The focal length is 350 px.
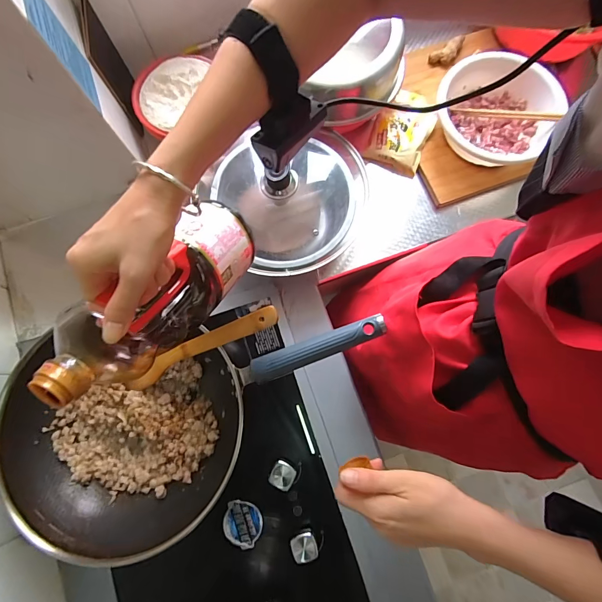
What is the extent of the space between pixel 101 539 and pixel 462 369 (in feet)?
1.72

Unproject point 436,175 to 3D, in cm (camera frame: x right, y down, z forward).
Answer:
(27.3, -25.3, 69.9)

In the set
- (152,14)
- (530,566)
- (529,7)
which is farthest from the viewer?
(152,14)

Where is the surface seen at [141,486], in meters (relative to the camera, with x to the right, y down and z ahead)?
(-0.236, 0.274, 0.516)

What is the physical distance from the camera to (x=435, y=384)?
16.59 inches

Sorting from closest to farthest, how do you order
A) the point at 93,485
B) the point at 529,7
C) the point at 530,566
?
1. the point at 529,7
2. the point at 530,566
3. the point at 93,485

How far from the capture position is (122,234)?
0.769ft

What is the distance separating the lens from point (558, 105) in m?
0.68

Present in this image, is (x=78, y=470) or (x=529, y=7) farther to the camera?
(x=78, y=470)

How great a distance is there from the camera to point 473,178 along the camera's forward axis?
2.264 ft

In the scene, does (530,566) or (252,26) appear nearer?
(252,26)

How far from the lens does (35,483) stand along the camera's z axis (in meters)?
0.48

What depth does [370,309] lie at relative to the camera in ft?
2.07

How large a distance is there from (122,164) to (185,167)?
1.635 ft

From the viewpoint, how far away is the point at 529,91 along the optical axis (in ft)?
2.26

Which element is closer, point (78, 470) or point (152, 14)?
point (78, 470)

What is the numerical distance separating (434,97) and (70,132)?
2.238ft

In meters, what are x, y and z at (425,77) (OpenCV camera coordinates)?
(0.263, -0.473, 0.736)

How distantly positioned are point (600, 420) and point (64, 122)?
0.72m

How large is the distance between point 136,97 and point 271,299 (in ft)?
1.48

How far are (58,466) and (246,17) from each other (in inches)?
23.77

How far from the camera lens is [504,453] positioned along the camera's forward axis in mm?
431

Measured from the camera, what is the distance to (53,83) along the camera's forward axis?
46.3cm
